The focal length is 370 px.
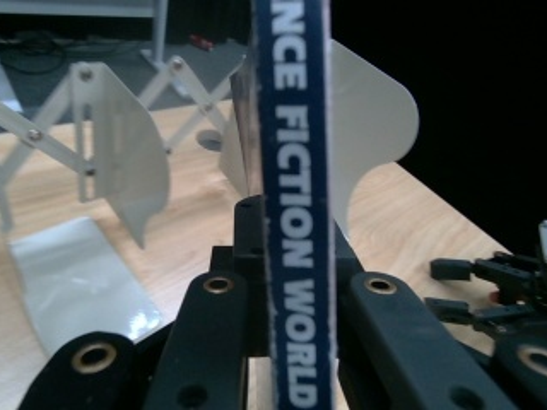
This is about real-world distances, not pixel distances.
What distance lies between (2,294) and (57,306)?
0.042m

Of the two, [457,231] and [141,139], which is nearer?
[141,139]

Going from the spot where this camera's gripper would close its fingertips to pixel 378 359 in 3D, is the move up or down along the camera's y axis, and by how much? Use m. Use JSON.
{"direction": "down", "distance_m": 0.017}

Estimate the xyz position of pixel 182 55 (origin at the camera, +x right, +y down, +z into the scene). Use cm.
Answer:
(-52.9, -86.4, 210.0)

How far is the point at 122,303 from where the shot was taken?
11.53 inches

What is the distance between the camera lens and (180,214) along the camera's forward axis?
381mm

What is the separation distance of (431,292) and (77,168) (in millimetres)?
374

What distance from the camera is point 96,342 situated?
58 millimetres

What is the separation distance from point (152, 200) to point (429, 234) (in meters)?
0.358

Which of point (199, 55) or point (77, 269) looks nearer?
point (77, 269)

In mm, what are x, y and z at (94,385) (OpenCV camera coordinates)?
(-25, 25, 50)

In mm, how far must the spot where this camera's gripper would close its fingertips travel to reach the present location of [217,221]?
283

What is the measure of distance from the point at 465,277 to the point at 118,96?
382 mm

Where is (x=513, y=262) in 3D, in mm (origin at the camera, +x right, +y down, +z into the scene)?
(239, 57, 391)

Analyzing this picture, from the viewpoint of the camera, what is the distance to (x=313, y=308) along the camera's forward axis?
0.168ft

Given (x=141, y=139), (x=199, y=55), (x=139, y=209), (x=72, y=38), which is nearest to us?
(x=141, y=139)

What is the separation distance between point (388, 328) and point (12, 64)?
200.5 centimetres

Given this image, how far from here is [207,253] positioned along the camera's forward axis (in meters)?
0.356

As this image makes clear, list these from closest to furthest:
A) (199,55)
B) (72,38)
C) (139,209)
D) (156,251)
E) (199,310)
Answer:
1. (199,310)
2. (139,209)
3. (156,251)
4. (72,38)
5. (199,55)

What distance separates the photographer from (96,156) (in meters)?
0.305

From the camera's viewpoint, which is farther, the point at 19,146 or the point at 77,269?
the point at 77,269

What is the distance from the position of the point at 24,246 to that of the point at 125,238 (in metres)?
0.084

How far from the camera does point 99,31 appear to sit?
194.0cm

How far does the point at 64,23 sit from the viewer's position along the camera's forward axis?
1.825 metres

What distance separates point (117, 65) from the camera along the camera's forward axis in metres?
1.802

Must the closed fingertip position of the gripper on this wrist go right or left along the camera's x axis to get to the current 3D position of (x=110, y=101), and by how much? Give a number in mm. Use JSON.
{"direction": "left", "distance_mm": 121}

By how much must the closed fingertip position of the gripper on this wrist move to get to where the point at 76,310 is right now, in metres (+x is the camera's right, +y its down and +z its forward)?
(-0.154, 0.075, 0.163)
